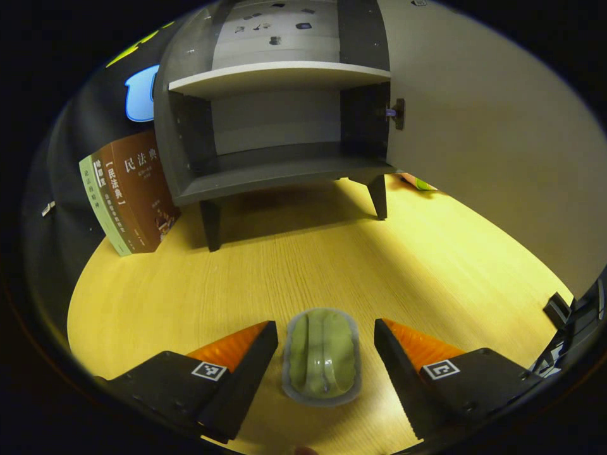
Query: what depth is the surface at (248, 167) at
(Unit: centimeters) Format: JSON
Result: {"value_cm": 32.4}
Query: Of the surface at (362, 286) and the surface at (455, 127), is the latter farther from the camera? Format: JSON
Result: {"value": false}
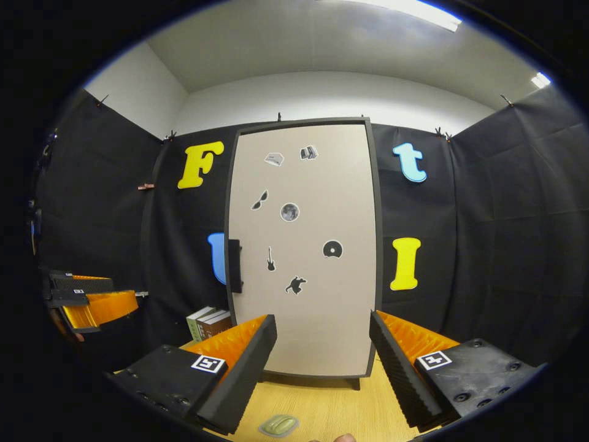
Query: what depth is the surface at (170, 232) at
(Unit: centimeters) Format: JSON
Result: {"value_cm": 89.1}
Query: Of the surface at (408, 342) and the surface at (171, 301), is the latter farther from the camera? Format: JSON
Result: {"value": true}
